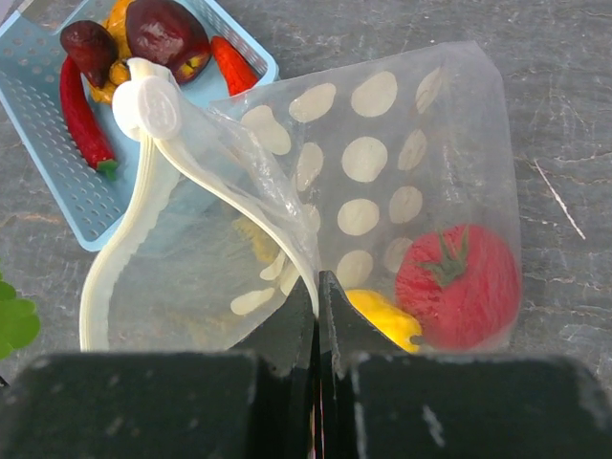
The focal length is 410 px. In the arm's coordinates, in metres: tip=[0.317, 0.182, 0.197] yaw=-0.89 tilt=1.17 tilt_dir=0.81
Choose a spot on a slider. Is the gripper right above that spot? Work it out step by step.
Slider: pixel (148, 104)
Where the gripper would land: (391, 312)
Gap right in the picture ≈ -0.027 m
Gap up in the picture ≈ 0.038 m
Picture right, in the arm's axes = (cos(yaw), sin(yaw)) = (cos(-0.89), sin(-0.89)) = (0.629, -0.777)
Picture up, in the arm's axes = (-sin(yaw), cos(yaw)) = (0.777, 0.629)
Move = gap right × picture right + gap up × picture up = -0.027 × (0.629, -0.777) + 0.038 × (0.777, 0.629) = (0.013, 0.045) m
Goal = tip + move = (0.317, 0.182) + (0.013, 0.045) = (0.330, 0.227) m
Length of the move = √(0.013² + 0.045²) = 0.047 m
Lined up (within 0.02 m)? 0.047 ≥ 0.02, so no
